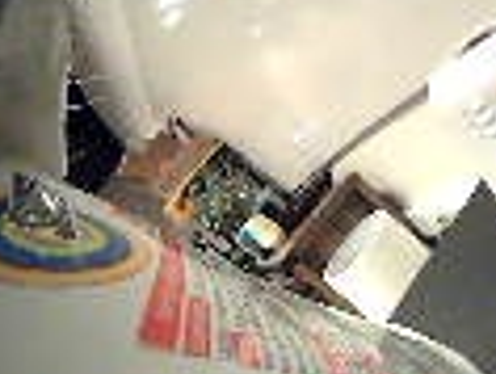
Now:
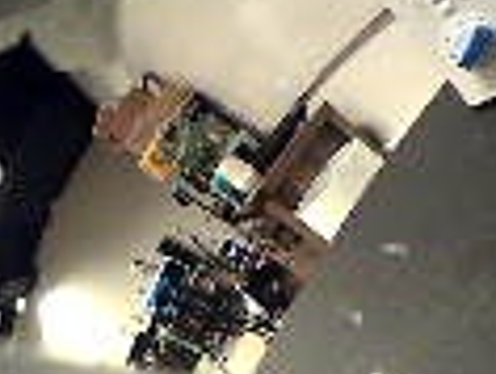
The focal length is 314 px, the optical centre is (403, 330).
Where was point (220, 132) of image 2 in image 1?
[248, 189]
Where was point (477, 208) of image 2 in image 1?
out of view
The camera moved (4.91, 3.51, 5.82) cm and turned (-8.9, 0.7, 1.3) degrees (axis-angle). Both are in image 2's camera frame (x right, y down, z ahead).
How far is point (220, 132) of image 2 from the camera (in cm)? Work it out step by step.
In image 1: (248, 189)
Lens distortion: too large to triangulate
Depth ≈ 97.5 cm
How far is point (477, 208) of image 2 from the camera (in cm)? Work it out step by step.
In image 1: out of view, so can't triangulate
Depth ≈ 20.8 cm
